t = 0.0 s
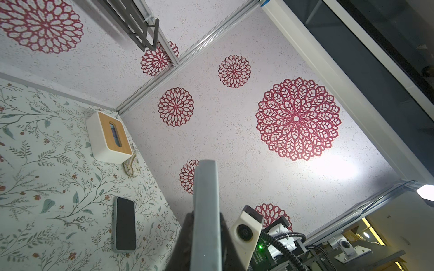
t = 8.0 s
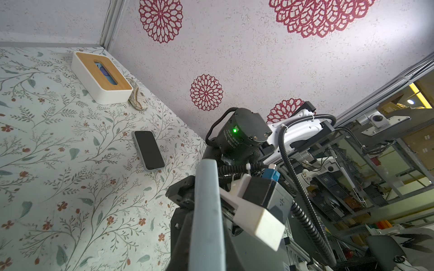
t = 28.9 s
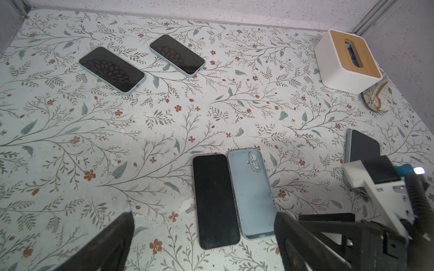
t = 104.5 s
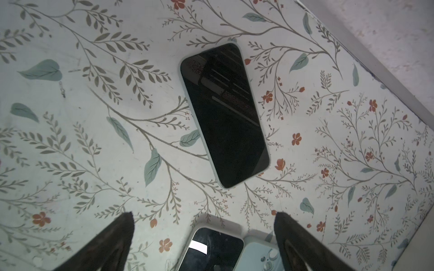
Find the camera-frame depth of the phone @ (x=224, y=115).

17.4 centimeters

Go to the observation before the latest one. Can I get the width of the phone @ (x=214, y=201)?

7.1 centimeters

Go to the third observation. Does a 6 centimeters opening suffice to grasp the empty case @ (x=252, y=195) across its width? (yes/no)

no

